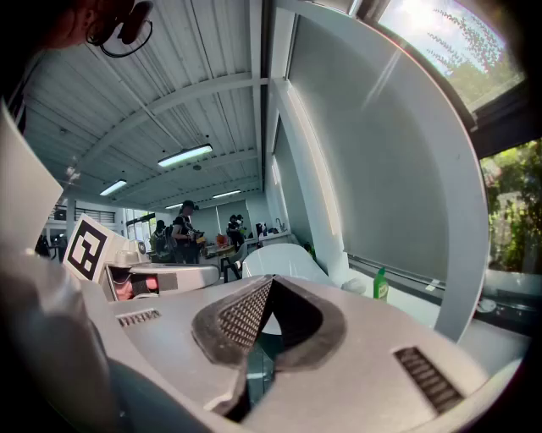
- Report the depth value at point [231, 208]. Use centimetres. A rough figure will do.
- 483 cm.
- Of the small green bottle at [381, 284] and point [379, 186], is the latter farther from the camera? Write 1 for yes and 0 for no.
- 1
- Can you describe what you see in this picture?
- Your gripper is in the foreground of a bright room with a ribbed, arched ceiling, where people stand in the background near tables and large windows line the right side.
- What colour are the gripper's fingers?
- Black or dark grey
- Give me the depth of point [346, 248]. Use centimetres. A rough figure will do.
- 88 cm.
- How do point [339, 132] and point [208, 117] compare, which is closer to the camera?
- Point [339, 132].
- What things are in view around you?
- A gripper, a black-and-white square marker, a green bottle, people, ceiling lights, a white chair-like object and windows with plants outside.
